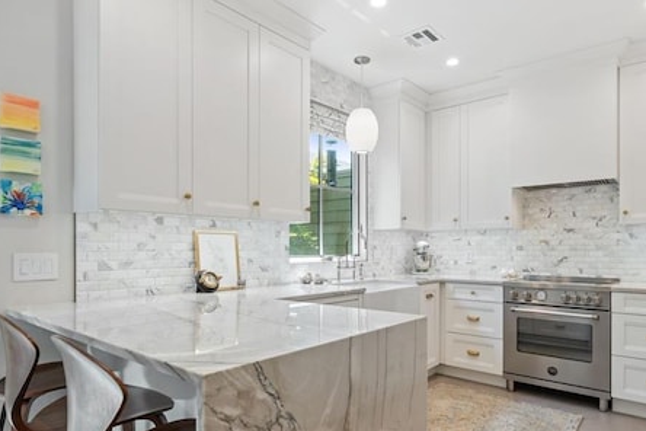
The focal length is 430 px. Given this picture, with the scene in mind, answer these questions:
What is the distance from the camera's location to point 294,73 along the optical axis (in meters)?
3.17

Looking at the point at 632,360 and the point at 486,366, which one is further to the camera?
the point at 486,366

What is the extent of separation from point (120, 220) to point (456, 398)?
2809mm

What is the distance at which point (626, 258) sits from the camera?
357cm

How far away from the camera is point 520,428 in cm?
276

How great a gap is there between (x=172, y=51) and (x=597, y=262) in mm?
3699

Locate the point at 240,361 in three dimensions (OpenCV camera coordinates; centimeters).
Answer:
(-19, 34, 100)

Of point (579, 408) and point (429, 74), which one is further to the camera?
point (429, 74)

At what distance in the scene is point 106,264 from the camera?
2.42 m

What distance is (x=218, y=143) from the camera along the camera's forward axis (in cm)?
267

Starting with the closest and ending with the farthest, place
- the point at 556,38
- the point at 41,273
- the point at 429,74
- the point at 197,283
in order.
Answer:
1. the point at 41,273
2. the point at 197,283
3. the point at 556,38
4. the point at 429,74

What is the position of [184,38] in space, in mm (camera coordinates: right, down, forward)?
(-759, -961, 2531)

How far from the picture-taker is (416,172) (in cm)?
448

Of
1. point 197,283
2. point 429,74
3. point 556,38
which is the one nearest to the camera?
point 197,283

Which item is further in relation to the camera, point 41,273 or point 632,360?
point 632,360

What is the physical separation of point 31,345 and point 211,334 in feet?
1.62

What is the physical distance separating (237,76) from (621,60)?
303 cm

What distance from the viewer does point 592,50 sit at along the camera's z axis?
3.52m

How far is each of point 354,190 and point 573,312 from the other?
87.6 inches

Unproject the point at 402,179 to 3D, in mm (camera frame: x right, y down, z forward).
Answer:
(781, -335, 4259)

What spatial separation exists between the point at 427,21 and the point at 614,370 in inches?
114

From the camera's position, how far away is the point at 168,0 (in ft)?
8.12

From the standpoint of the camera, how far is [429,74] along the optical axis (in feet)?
13.7
